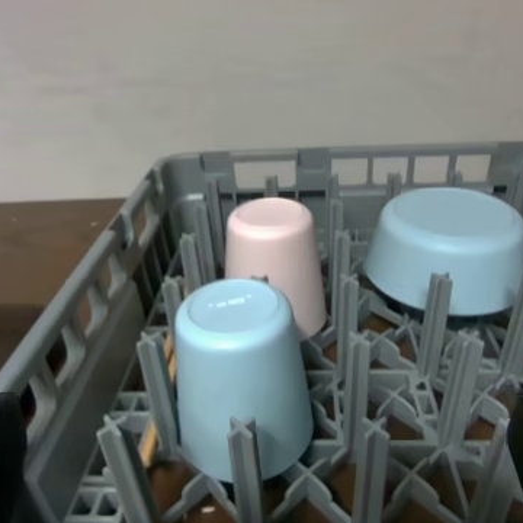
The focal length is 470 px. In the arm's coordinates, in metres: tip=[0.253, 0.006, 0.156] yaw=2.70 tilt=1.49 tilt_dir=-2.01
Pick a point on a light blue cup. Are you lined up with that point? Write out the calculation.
Light blue cup: pixel (238, 379)
Where the gripper would land if it went straight down: below the picture
Error right in the picture ≈ -0.020 m
Error up in the picture ≈ 0.092 m
Picture right, in the arm's axes = (cos(yaw), sin(yaw)) = (cos(2.70), sin(2.70)) = (-0.904, 0.427)
Picture up, in the arm's axes = (-sin(yaw), cos(yaw)) = (-0.427, -0.904)
Move = error right × picture right + error up × picture up = -0.020 × (-0.904, 0.427) + 0.092 × (-0.427, -0.904) = (-0.021, -0.092) m
Goal = tip + move = (0.253, 0.006) + (-0.021, -0.092) = (0.232, -0.086) m
Distance to move = √((-0.021)² + (-0.092)²) = 0.094 m
Lined up (within 0.02 m)? 0.094 ≥ 0.02, so no
